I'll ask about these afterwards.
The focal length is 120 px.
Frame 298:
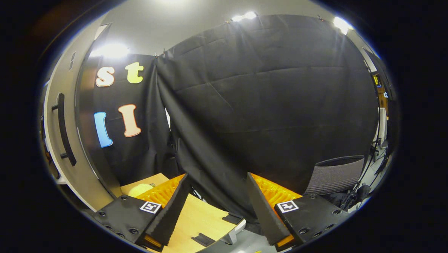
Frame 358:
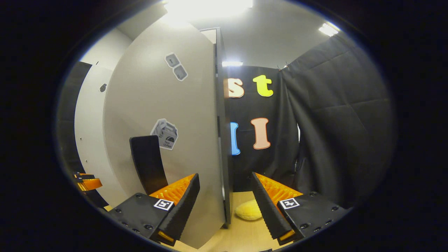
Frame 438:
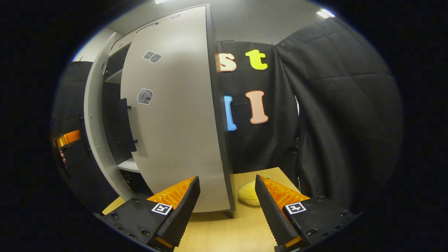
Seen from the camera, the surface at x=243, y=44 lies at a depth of 36.4 inches.
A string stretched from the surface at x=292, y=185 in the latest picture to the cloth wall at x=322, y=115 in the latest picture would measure 21.7 inches.
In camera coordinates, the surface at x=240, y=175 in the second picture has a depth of 35.0 inches.
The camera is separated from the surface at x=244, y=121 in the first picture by 27.0 inches.
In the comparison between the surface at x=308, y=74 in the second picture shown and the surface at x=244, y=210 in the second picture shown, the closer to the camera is the surface at x=244, y=210 in the second picture shown.
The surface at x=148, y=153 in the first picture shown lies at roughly 37.4 inches from the camera.
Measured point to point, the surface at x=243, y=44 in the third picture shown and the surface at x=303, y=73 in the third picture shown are 27.1 inches apart.
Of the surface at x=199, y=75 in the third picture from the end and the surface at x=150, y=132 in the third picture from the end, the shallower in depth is the surface at x=199, y=75 in the third picture from the end.
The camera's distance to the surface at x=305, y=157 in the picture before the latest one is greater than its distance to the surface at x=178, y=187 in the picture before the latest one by 24.7 inches.
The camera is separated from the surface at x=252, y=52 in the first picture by 22.5 inches.
